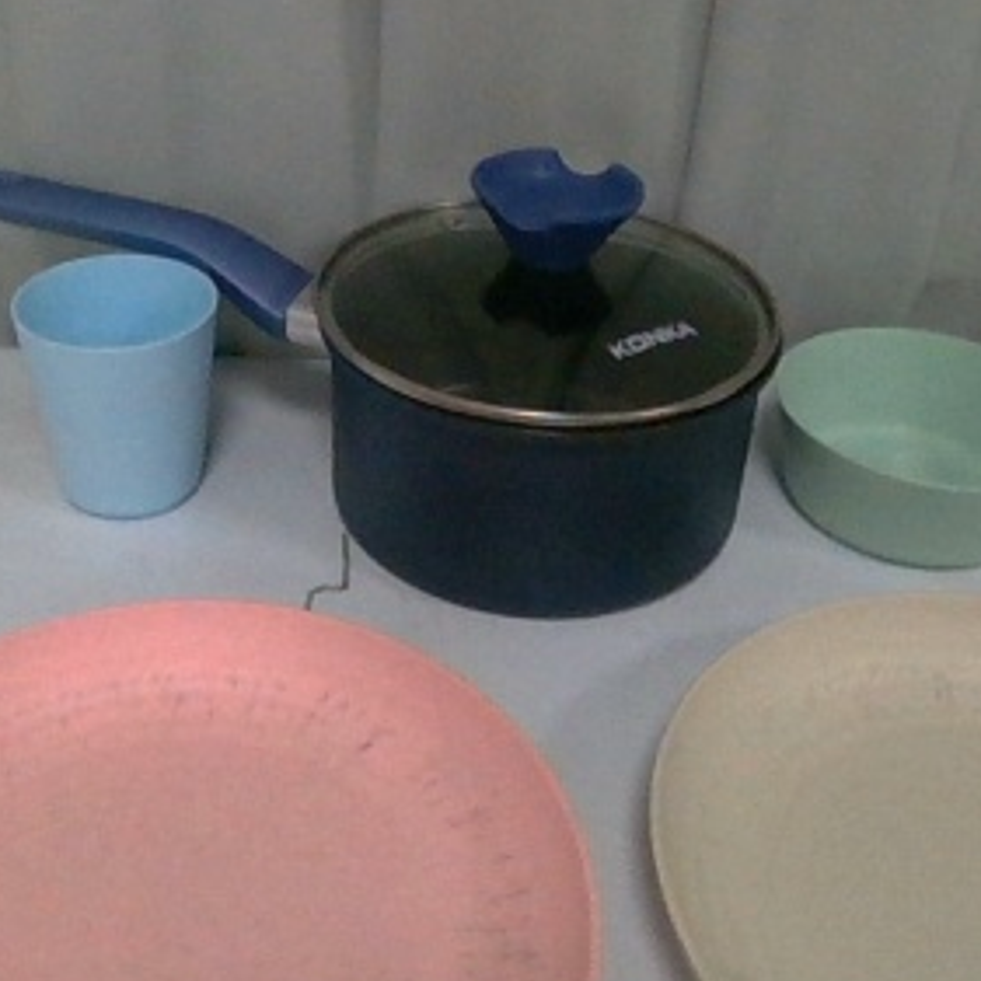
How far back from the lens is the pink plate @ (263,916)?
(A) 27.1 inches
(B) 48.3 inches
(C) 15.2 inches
C
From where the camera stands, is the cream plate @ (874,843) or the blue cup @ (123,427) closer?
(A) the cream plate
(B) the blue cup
A
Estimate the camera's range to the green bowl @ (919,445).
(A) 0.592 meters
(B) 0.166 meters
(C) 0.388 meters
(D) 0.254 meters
A
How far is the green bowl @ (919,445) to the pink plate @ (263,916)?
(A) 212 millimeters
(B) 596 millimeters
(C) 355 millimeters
C
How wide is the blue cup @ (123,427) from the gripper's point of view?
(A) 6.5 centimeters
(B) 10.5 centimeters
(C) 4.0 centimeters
A
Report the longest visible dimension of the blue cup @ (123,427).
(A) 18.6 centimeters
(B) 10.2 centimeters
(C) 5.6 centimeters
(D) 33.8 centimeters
B
